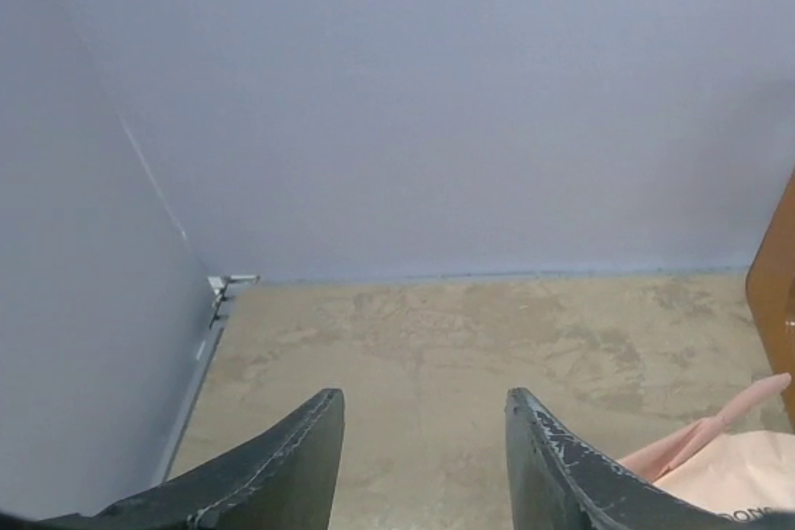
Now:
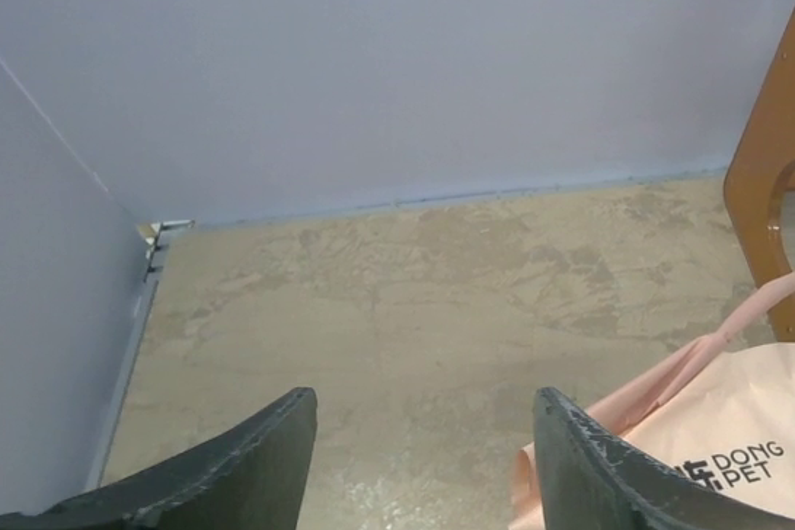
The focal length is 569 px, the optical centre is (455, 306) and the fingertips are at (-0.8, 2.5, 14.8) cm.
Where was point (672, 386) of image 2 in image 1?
[679, 456]
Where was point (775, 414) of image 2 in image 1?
[770, 488]
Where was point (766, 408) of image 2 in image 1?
[762, 483]
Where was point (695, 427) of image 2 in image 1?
[702, 491]
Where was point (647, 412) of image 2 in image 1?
[660, 474]
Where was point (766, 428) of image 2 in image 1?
[763, 498]
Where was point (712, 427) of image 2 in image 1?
[717, 492]
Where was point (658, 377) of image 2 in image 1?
[668, 447]
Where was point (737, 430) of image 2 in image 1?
[738, 497]
